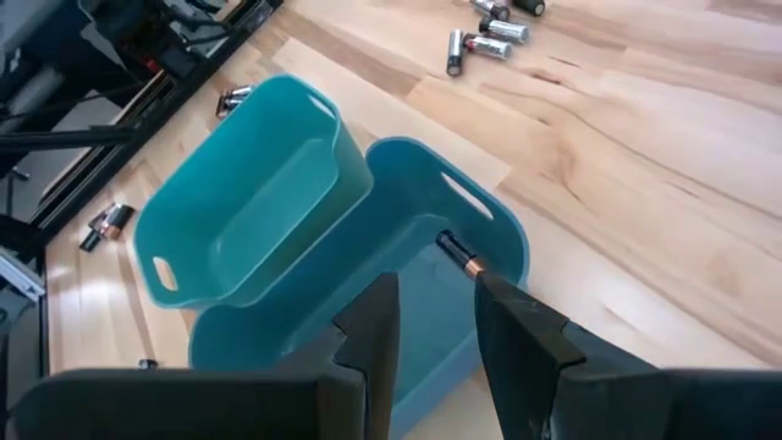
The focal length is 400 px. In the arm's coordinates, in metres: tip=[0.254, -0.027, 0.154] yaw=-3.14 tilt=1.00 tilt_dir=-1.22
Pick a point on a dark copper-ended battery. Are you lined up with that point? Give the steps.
Dark copper-ended battery: pixel (461, 256)
Going straight down, the gripper lands at: (540, 384)
Gap right in the picture ≈ -0.036 m
Gap up in the picture ≈ 0.086 m
Picture right, in the arm's axes = (cos(yaw), sin(yaw)) = (cos(-3.14), sin(-3.14)) = (-1.000, -0.002)
Picture up, in the arm's axes = (-sin(yaw), cos(yaw)) = (0.002, -1.000)
Move = gap right × picture right + gap up × picture up = -0.036 × (-1.000, -0.002) + 0.086 × (0.002, -1.000) = (0.036, -0.086) m
Target = tip + move = (0.254, -0.027) + (0.036, -0.086) = (0.290, -0.113) m
Distance to move = √(0.036² + (-0.086)²) = 0.093 m
Lined up (within 0.02 m)? 0.093 ≥ 0.02, so no
